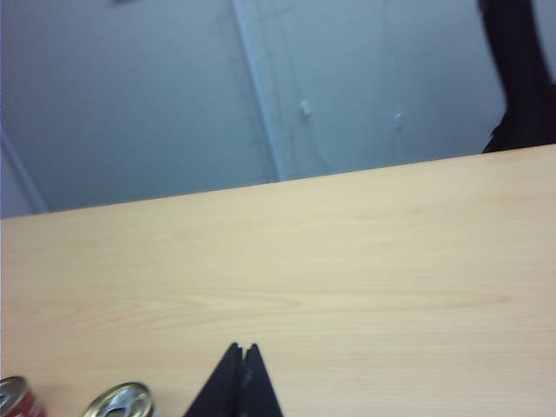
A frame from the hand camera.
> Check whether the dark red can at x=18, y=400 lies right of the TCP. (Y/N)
N
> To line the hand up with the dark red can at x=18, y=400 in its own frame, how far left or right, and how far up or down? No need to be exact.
You'd move 21 centimetres left and 23 centimetres down.
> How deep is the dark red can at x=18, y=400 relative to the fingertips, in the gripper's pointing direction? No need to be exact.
Estimated 13 centimetres.
